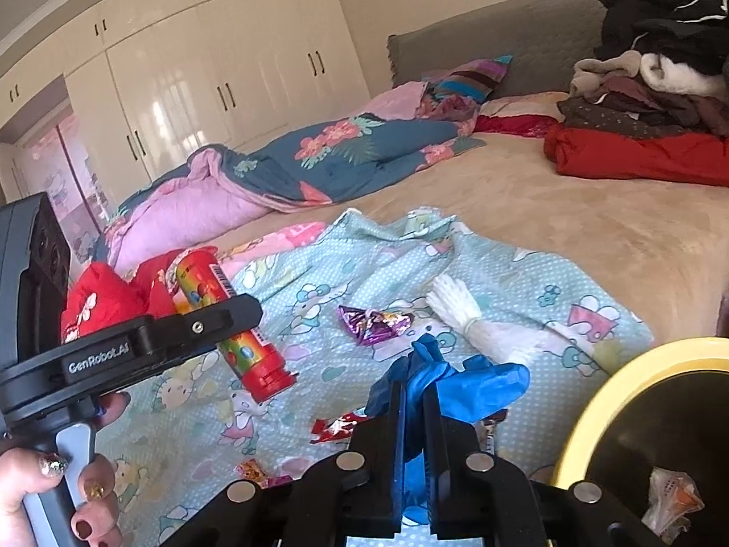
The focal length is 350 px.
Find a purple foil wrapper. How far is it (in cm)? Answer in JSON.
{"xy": [374, 323], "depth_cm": 37.9}
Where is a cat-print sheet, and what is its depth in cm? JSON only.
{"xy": [325, 286], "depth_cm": 51.2}
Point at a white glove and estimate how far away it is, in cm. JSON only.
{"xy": [473, 320], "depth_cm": 33.5}
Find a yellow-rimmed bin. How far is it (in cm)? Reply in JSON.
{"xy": [701, 354], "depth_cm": 20.7}
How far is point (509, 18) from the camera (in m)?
1.167
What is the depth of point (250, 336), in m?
0.169
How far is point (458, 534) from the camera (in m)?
0.066
